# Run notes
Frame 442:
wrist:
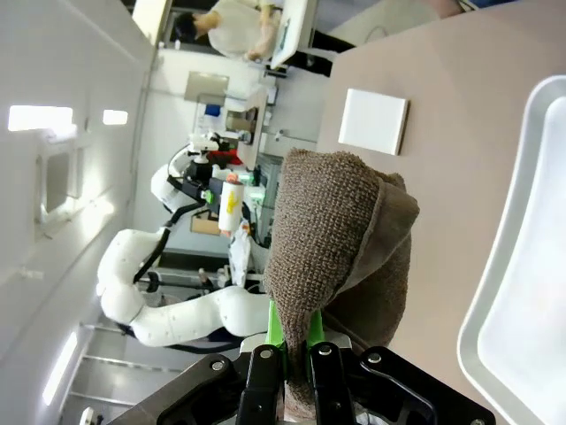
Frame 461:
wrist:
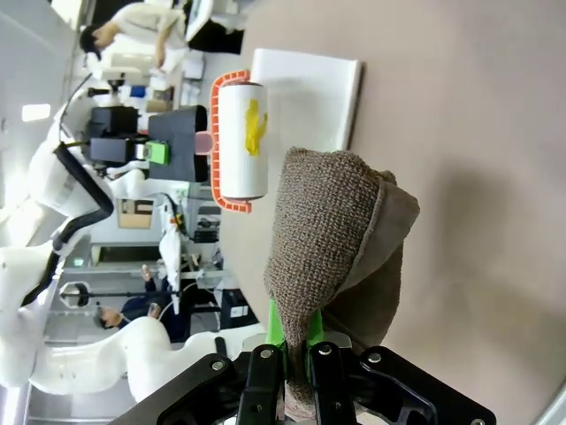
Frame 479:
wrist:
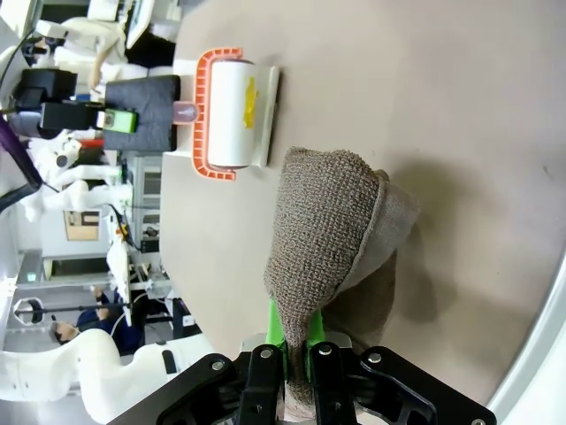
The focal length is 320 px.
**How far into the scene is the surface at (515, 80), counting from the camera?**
134 millimetres.

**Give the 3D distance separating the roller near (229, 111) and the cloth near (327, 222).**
221 millimetres.

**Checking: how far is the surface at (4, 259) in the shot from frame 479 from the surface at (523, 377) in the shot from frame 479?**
5352 millimetres.

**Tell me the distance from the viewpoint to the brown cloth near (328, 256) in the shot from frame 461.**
115 millimetres.

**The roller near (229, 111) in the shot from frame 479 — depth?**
299 millimetres.

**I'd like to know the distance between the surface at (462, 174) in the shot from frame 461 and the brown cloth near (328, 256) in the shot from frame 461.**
158 millimetres.

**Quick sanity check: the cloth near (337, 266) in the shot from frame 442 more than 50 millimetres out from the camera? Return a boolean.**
True

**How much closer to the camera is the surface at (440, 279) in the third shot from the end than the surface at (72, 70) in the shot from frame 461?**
3226 millimetres.

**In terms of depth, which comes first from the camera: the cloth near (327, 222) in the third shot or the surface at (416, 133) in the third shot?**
The cloth near (327, 222) in the third shot.

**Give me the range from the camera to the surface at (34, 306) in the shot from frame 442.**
2030 millimetres.

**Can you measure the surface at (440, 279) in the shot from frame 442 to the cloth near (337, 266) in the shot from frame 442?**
386 millimetres.

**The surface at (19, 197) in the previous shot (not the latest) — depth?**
2723 millimetres.

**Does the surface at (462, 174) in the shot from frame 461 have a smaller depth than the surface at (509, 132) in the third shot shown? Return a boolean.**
False

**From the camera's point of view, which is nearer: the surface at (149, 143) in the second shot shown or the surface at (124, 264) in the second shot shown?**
The surface at (149, 143) in the second shot shown.

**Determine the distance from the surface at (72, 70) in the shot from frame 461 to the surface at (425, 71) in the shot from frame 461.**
5104 millimetres.

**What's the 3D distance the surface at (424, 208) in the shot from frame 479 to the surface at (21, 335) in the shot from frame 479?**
4659 millimetres.

